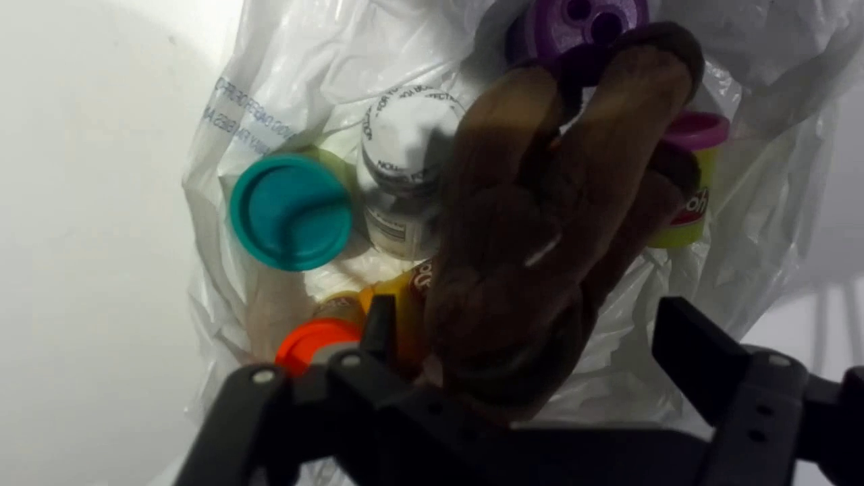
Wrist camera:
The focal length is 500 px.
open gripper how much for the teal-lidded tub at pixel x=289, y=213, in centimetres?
I'd estimate 5.1cm.
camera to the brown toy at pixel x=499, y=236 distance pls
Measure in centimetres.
The camera is 15.0cm from the brown toy at pixel x=499, y=236.
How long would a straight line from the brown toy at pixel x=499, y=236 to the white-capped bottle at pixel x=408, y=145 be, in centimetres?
Close to 7.2cm.
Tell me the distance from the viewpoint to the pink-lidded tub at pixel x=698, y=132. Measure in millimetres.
The pink-lidded tub at pixel x=698, y=132 sits about 209mm away.
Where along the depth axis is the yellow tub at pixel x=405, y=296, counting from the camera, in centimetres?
The camera is 24.2cm from the yellow tub at pixel x=405, y=296.
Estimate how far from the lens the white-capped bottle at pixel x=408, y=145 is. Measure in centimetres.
It's roughly 20.3cm from the lens.
